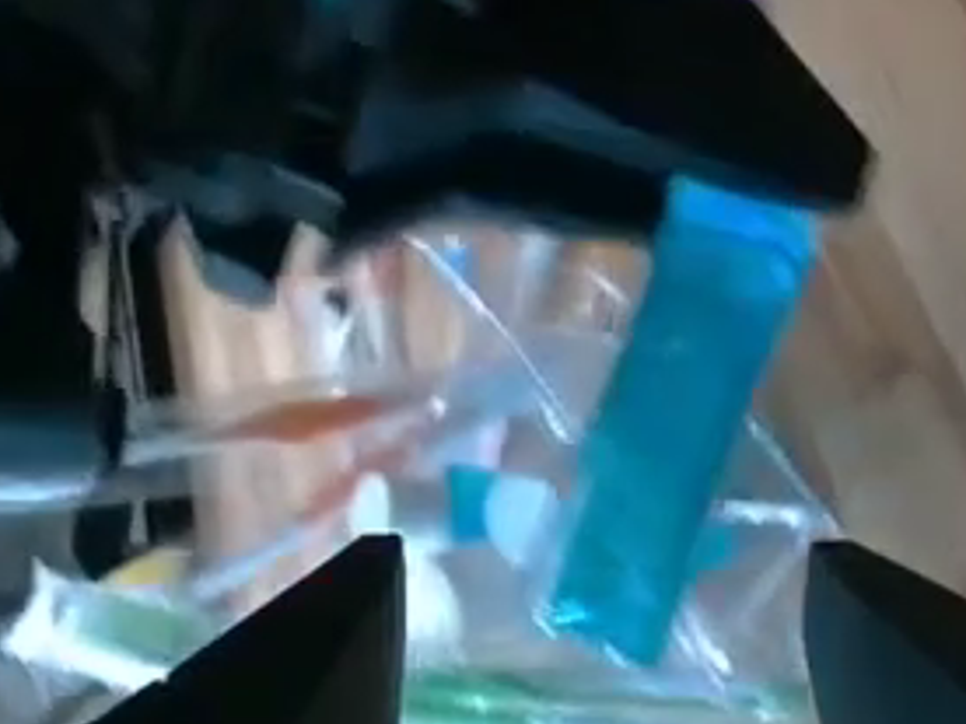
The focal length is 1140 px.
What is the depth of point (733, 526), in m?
0.316
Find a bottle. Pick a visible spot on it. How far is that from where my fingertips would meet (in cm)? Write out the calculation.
Where the fingertips would meet: at (613, 609), depth ≈ 11.0 cm
Bottle: at (673, 421), depth ≈ 16.0 cm
Forward = object depth - fingertip depth = 16.0 - 11.0 = 5.0 cm
Right of the fingertips ≈ 1.3 cm
Down from the fingertips ≈ -1.8 cm
Straight-line distance = √(forward² + right² + down²) = √(5.0² + 1.3² + (-1.8)²) = 5.5 cm
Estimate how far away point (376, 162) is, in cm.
17.3
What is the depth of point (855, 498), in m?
0.292
